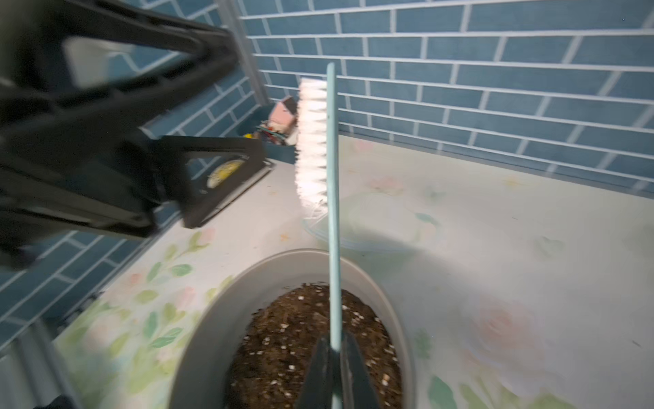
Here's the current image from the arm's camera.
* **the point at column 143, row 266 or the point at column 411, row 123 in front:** The point at column 143, row 266.
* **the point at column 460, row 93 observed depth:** 48.0 cm.
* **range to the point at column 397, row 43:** 48.6 cm.
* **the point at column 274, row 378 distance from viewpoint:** 26.1 cm.
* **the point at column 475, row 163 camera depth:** 51.3 cm.
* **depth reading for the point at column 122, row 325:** 42.4 cm.
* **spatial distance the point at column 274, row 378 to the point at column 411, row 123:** 58.0 cm.
